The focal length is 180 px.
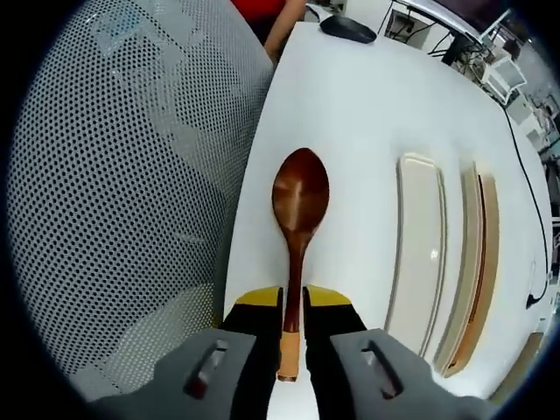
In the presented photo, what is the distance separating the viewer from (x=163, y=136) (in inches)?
3.61

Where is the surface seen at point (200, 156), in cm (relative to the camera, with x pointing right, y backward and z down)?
(-6.6, -12.4, -3.7)

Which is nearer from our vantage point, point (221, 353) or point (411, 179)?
point (221, 353)

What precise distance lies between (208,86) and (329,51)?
195mm

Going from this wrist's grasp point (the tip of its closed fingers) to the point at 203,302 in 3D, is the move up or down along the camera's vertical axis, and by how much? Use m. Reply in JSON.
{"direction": "down", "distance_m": 0.027}

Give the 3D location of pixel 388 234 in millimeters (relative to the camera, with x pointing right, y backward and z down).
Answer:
(79, -131, 23)

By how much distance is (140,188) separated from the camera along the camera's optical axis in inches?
3.25

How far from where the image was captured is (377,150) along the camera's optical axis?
150mm

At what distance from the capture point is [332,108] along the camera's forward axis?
0.534 ft

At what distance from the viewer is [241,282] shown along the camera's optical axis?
126mm

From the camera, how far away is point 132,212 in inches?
3.13

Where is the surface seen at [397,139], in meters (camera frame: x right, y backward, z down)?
(0.108, -0.152, -0.065)

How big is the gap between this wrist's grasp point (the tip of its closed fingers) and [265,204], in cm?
6.4

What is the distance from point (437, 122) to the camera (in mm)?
160

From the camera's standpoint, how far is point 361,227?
0.133 m

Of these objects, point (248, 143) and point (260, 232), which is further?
point (248, 143)

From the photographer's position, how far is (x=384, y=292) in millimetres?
119

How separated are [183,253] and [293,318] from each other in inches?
3.55

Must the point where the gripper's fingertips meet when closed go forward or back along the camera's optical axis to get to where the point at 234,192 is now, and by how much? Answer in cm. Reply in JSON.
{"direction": "forward", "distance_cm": 3.5}

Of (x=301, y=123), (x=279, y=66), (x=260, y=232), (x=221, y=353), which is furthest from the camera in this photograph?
(x=279, y=66)

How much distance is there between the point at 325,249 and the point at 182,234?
0.343 ft

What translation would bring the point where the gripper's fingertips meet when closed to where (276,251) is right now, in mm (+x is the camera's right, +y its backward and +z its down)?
(-21, -4, -22)

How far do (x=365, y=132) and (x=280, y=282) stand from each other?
14.9 cm

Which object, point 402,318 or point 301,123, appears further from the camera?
point 301,123

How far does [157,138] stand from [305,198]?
0.362 ft

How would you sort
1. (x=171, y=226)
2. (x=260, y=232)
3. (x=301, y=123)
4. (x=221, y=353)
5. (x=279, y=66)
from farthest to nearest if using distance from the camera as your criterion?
(x=279, y=66) > (x=301, y=123) > (x=260, y=232) > (x=171, y=226) > (x=221, y=353)

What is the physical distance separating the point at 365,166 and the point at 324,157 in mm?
36
